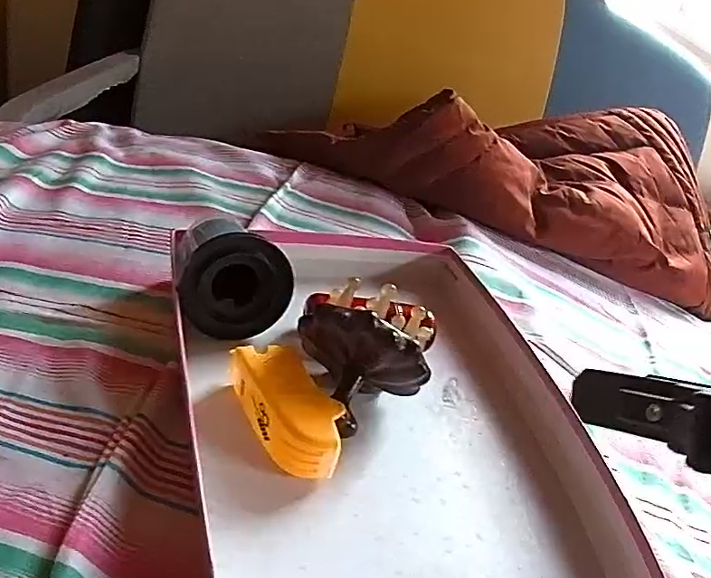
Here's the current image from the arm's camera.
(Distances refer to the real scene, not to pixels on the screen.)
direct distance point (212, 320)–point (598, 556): 227 mm
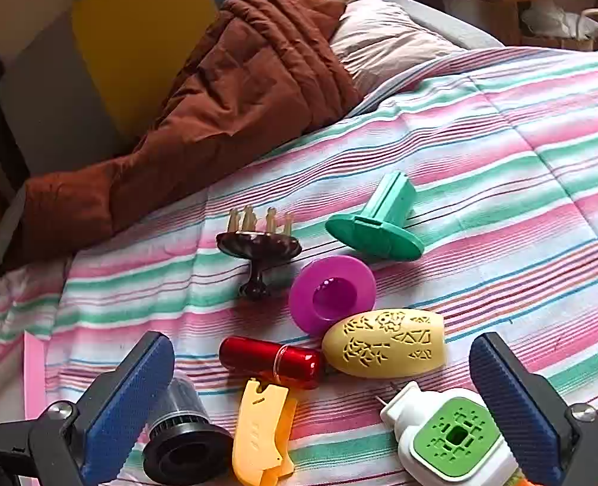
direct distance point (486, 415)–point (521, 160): 233 mm
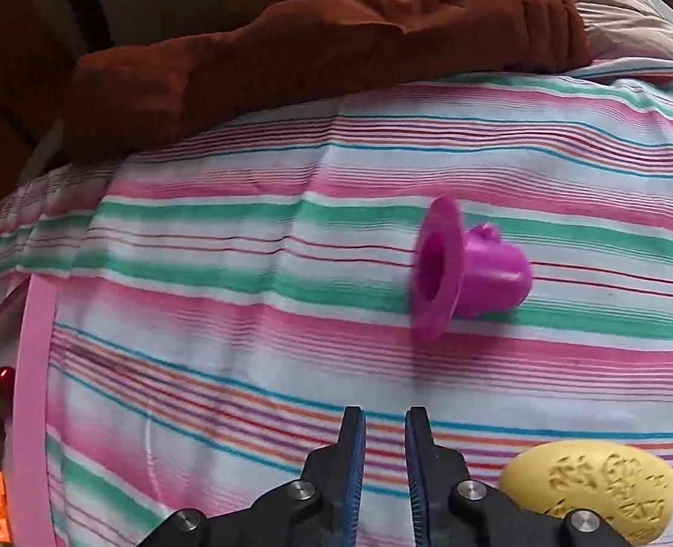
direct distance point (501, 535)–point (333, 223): 168 mm
